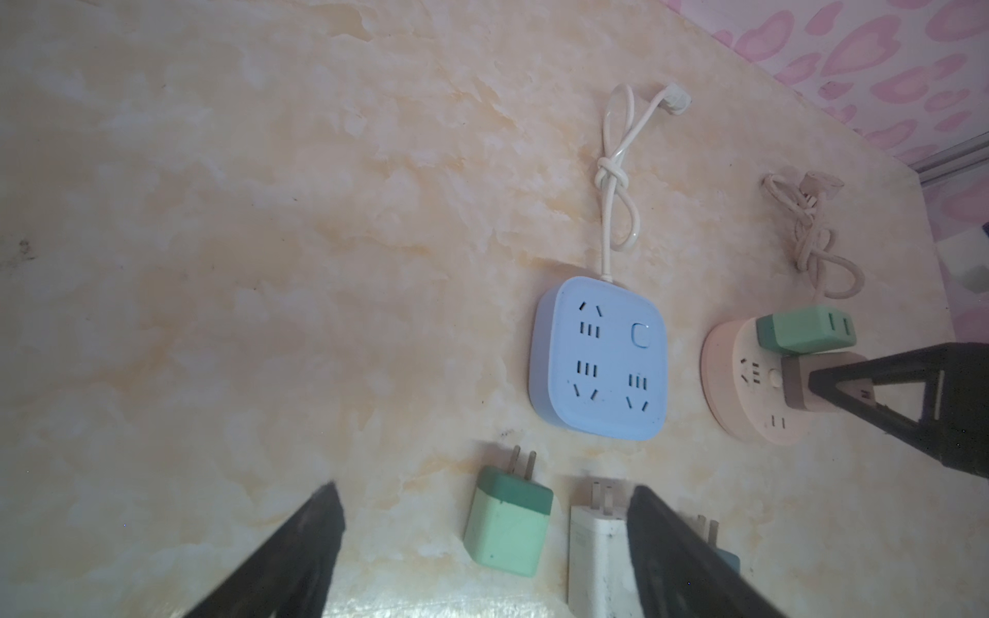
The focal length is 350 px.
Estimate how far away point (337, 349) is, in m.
0.205
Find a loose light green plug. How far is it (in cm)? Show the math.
Location: (509, 527)
Edges: (473, 499), (549, 518)
Span in the image = sqrt((549 - 473)**2 + (518 - 499)**2) = 78 px
True span ~ 4.5 cm
Depth = focal length * true span / span in the image = 350 * 4.5 / 78 = 20.2 cm
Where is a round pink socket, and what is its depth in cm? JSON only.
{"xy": [733, 385], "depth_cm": 27.4}
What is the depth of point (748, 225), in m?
0.371
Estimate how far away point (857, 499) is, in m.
0.341
